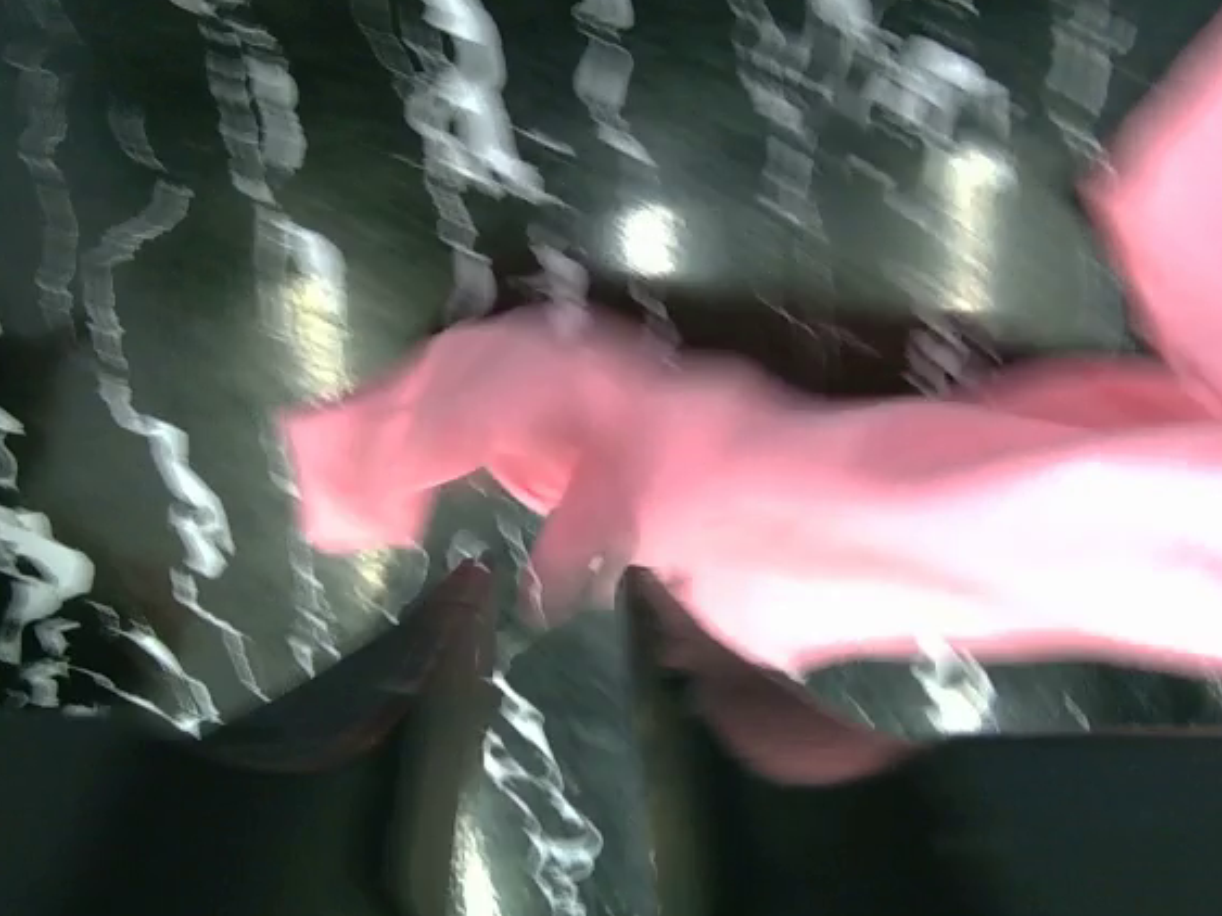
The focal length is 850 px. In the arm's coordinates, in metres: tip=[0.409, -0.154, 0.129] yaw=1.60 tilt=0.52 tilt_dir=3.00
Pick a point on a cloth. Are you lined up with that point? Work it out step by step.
Cloth: pixel (1062, 511)
Going straight down, the gripper lands at: (525, 421)
Error right in the image ≈ 0.153 m
Error up in the image ≈ -0.023 m
Image right, in the arm's axes = (cos(yaw), sin(yaw)) = (cos(1.60), sin(1.60)) = (-0.029, 1.000)
Image up, in the arm's axes = (-sin(yaw), cos(yaw)) = (-1.000, -0.029)
Move = error right × image right + error up × image up = 0.153 × (-0.029, 1.000) + (-0.023) × (-1.000, -0.029) = (0.019, 0.154) m
Target = tip + move = (0.409, -0.154) + (0.019, 0.154) = (0.428, 0.000) m
Distance to move = √(0.019² + 0.154²) = 0.155 m
Lined up (within 0.02 m)? 0.155 ≥ 0.02, so no
